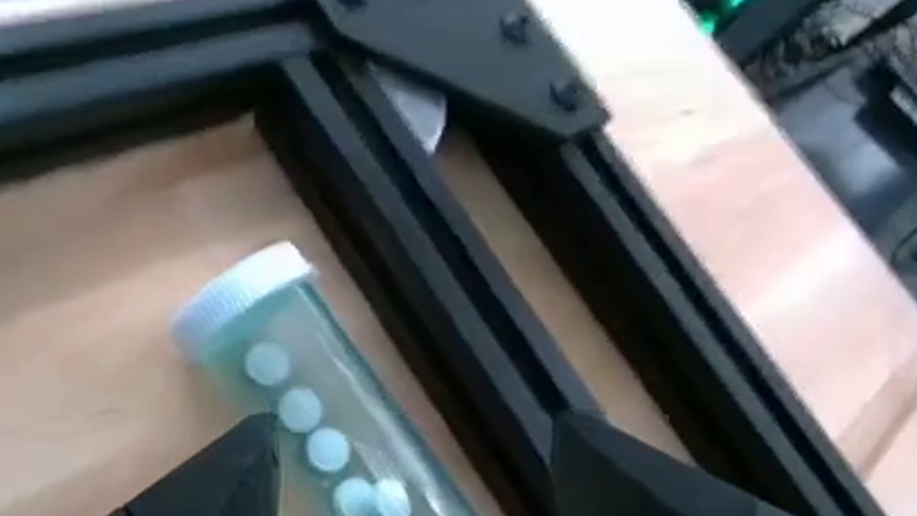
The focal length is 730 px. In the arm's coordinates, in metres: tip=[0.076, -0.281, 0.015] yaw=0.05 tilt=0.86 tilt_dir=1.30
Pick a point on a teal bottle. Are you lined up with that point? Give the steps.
Teal bottle: pixel (334, 433)
Going straight down, the gripper lands at: (377, 470)
Error right in the picture ≈ -0.009 m
Error up in the picture ≈ 0.005 m
Picture right, in the arm's axes = (cos(yaw), sin(yaw)) = (cos(0.05), sin(0.05)) = (0.999, 0.050)
Picture up, in the arm's axes = (-sin(yaw), cos(yaw)) = (-0.050, 0.999)
Move = error right · picture right + error up · picture up = -0.009 · (0.999, 0.050) + 0.005 · (-0.050, 0.999) = (-0.009, 0.005) m
Goal = tip + move = (0.076, -0.281) + (-0.009, 0.005) = (0.067, -0.276) m
Distance to move = √((-0.009)² + 0.005²) = 0.010 m
Lined up (within 0.02 m)? 0.010 < 0.02, so yes
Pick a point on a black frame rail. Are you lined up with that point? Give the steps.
Black frame rail: pixel (438, 296)
Going straight down, the gripper lands at: (377, 470)
Error right in the picture ≈ 0.010 m
Error up in the picture ≈ 0.033 m
Picture right, in the arm's axes = (cos(yaw), sin(yaw)) = (cos(0.05), sin(0.05)) = (0.999, 0.050)
Picture up, in the arm's axes = (-sin(yaw), cos(yaw)) = (-0.050, 0.999)
Move = error right · picture right + error up · picture up = 0.010 · (0.999, 0.050) + 0.033 · (-0.050, 0.999) = (0.008, 0.033) m
Goal = tip + move = (0.076, -0.281) + (0.008, 0.033) = (0.084, -0.248) m
Distance to move = √(0.008² + 0.033²) = 0.034 m
Lined up (within 0.02 m)? 0.034 ≥ 0.02, so no
